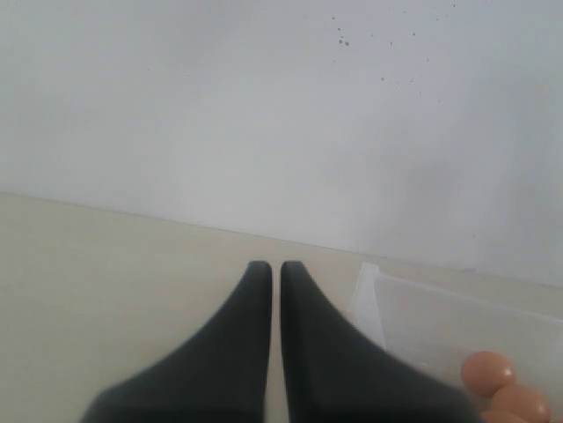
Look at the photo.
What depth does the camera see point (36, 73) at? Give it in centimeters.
58.0 centimeters

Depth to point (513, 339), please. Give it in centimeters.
46.1 centimeters

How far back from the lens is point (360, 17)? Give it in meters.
0.497 meters

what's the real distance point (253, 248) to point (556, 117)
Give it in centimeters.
41.5 centimeters

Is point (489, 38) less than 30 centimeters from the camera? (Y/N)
N

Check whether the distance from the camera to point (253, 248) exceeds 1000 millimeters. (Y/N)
N

